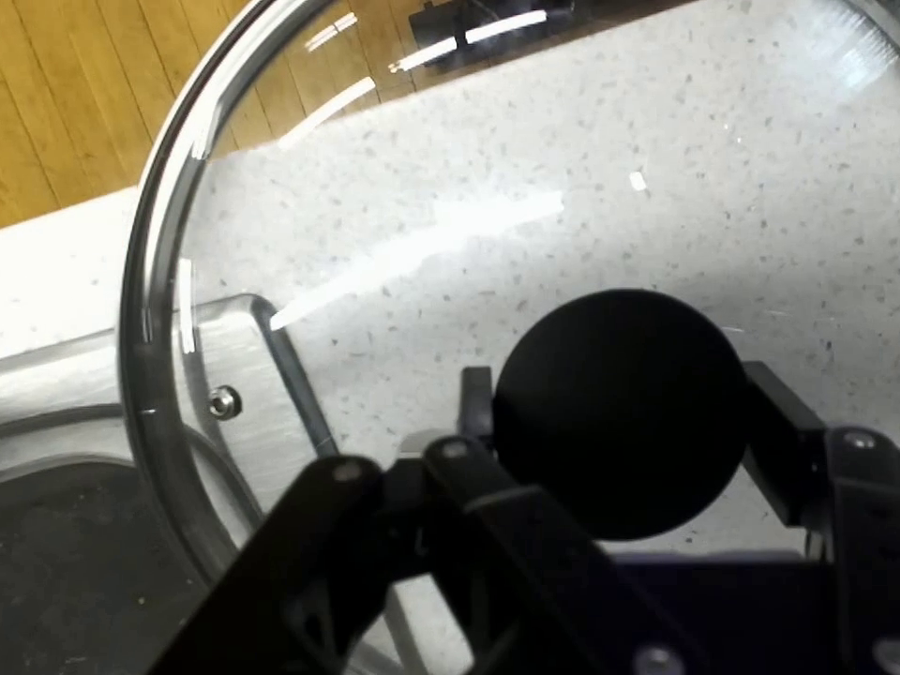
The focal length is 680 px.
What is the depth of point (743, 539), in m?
0.241
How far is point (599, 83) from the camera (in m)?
0.209
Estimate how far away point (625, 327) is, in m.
0.152
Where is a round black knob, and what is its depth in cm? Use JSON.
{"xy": [621, 381], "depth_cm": 15.0}
